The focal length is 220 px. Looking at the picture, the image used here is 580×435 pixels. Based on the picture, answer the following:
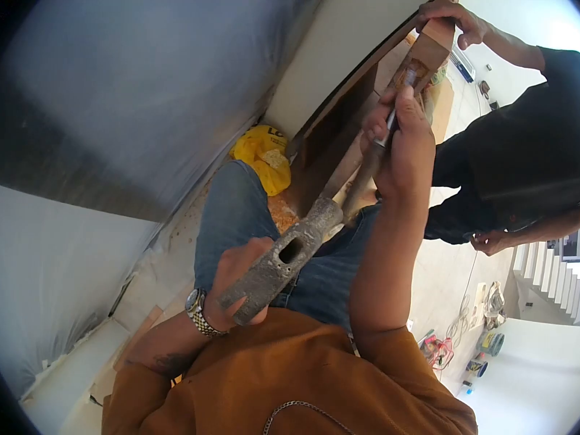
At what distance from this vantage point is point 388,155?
214 millimetres

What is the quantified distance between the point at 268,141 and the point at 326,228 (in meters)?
0.976

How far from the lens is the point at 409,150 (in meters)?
0.188

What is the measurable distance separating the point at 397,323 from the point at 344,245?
0.265 meters

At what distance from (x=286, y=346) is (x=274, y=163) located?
0.877 m

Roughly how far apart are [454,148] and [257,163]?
84.2 cm

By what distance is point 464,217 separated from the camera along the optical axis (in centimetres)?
57.5

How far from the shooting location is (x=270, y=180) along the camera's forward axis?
1.038m

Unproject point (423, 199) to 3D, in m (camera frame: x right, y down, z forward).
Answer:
(0.142, -0.019, 0.206)

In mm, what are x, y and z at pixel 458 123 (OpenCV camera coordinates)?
(1783, -1016, 1713)

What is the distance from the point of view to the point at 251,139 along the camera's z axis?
990 millimetres

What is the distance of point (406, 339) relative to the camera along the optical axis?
0.860ft

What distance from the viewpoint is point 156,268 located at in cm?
86.8

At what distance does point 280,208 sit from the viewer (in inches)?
42.18

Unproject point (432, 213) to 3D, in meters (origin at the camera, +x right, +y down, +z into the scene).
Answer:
(0.533, -0.013, 0.710)

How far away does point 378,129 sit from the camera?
202 millimetres
